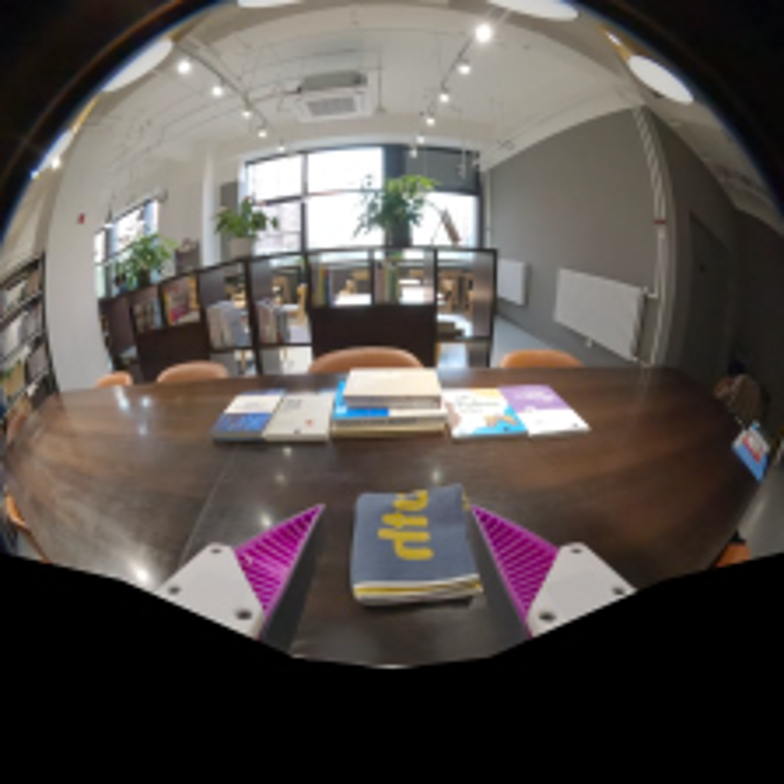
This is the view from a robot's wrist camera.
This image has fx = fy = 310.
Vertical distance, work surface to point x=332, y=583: 0.0 cm
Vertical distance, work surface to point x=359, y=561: 4.0 cm
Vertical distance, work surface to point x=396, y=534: 4.5 cm
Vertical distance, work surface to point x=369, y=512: 4.9 cm
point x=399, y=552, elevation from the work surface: 4.2 cm
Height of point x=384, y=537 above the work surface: 4.5 cm
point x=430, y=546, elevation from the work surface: 4.0 cm
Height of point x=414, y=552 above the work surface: 4.1 cm
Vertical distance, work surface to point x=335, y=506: 0.0 cm
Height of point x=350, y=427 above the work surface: 3.0 cm
